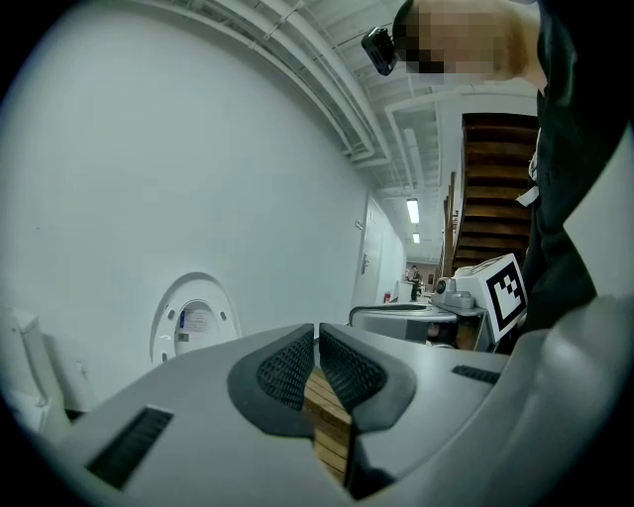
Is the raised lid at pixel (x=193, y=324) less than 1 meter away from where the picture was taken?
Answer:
yes
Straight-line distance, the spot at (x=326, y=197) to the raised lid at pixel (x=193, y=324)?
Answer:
roughly 1.43 meters
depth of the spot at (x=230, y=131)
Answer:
roughly 0.69 meters
